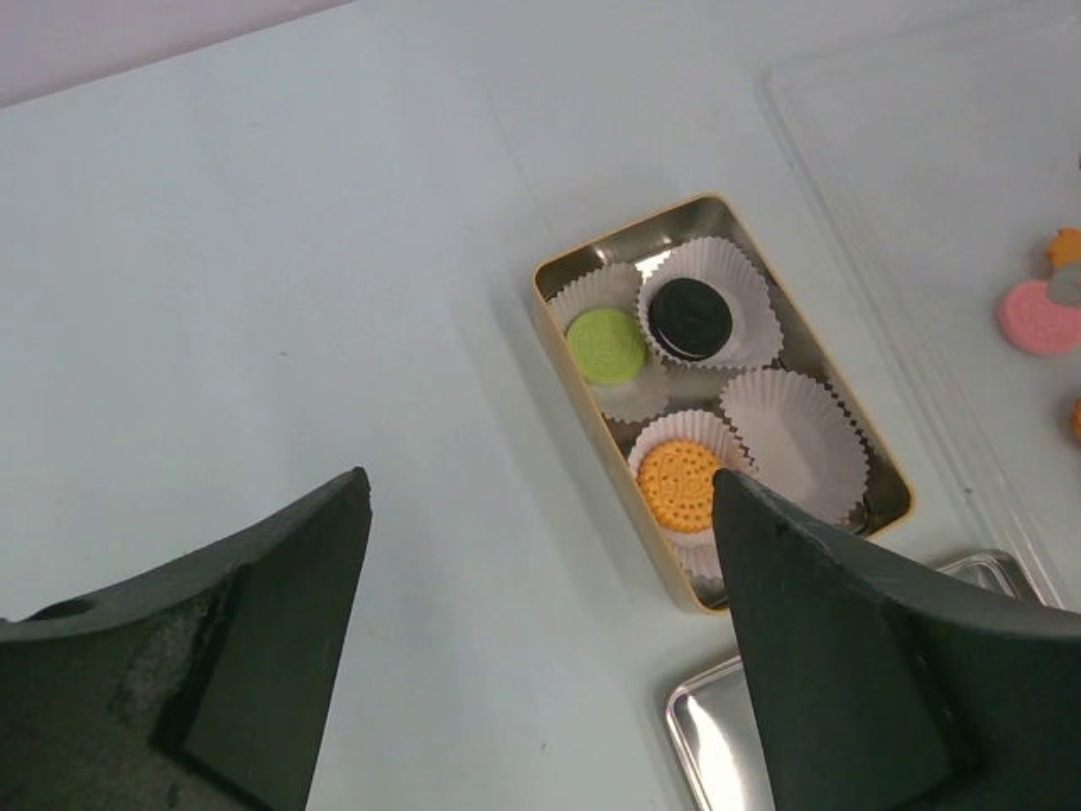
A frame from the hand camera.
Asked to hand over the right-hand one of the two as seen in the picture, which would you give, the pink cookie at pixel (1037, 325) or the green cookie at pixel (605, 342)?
the pink cookie
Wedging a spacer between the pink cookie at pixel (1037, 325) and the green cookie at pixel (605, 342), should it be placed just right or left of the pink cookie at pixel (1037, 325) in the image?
left
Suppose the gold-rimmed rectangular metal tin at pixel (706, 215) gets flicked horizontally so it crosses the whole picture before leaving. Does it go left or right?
left
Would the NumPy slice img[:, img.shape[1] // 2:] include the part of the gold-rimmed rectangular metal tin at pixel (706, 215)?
yes
